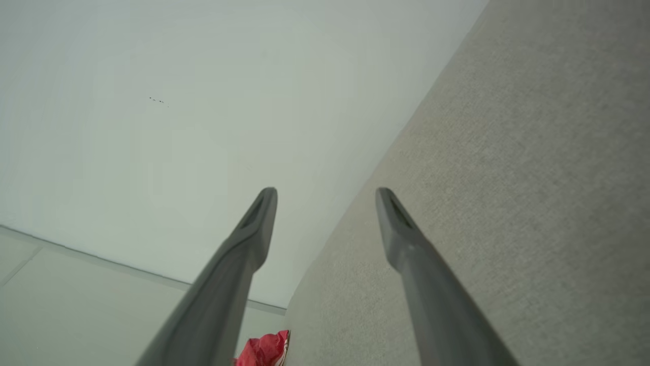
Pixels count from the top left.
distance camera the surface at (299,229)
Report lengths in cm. It's 81.2cm away.
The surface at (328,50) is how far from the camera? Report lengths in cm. Somewhere near 50.3cm.
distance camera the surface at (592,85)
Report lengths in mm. I'd say 148mm.
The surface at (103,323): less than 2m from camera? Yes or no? yes
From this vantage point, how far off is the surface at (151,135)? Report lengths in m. It's roughly 0.648m from the lens.
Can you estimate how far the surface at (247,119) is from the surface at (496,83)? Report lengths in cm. Somewhere around 51.3cm.
